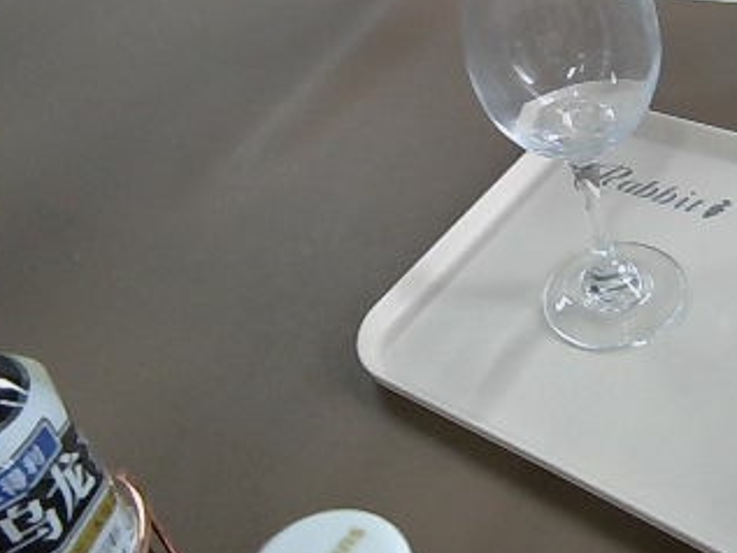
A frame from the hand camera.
Tell me the distance from the viewpoint to the spot at (521, 489). [inches] Roughly is fine.
18
What's the extra depth of the spot at (382, 393) beyond the spot at (691, 456)? [inches] Roughly is fine.
3
How far back from the lens is the spot at (177, 451)? [inches] Roughly is fine.
21
